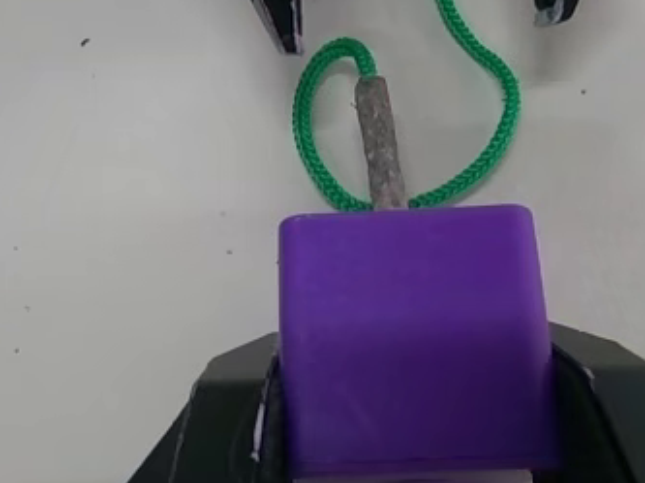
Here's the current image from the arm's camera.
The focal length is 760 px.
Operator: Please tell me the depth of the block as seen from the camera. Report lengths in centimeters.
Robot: 8.0
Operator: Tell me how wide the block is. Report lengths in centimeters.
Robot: 2.8
